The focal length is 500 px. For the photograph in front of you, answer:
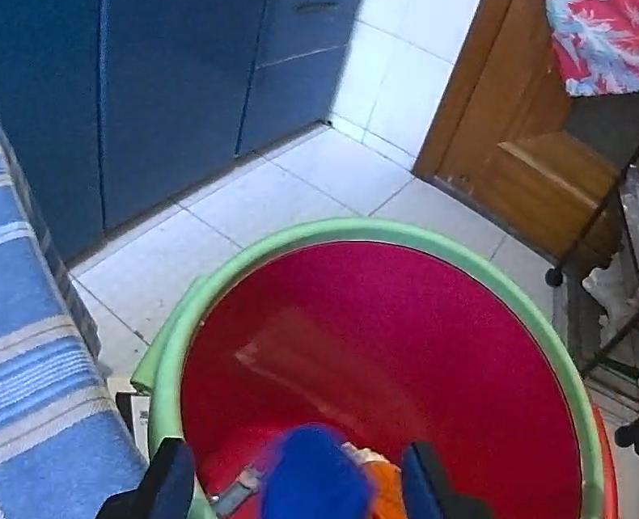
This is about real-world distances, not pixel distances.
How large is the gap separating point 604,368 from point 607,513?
0.78 m

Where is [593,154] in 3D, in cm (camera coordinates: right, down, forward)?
(65.1, -26.9, 105.2)

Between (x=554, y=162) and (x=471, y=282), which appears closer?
(x=471, y=282)

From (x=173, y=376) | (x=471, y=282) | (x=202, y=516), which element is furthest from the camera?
(x=471, y=282)

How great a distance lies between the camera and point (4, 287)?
18.6cm

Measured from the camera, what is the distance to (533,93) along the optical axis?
1.07 m

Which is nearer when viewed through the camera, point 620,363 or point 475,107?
point 620,363

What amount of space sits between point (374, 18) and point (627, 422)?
1137mm

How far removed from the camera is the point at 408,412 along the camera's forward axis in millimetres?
376

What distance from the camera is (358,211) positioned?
1200 mm

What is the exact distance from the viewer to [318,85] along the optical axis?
4.176 ft

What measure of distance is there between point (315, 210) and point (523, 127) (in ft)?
1.83

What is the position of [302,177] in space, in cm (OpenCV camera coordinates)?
(-4.1, -20.6, 124.1)

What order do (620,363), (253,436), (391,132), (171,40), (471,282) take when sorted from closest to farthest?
(471,282)
(253,436)
(171,40)
(620,363)
(391,132)

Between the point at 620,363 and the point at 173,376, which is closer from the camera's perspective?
the point at 173,376

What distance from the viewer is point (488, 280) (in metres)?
0.30

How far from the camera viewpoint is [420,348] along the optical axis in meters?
0.34

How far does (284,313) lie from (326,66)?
1.08 metres

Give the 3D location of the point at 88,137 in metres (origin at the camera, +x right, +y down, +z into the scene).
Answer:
(-0.369, -0.208, 0.734)

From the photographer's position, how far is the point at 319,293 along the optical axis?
0.31 metres

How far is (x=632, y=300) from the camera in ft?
2.41

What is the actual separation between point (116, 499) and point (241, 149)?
1120 mm

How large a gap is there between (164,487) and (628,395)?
1087 mm
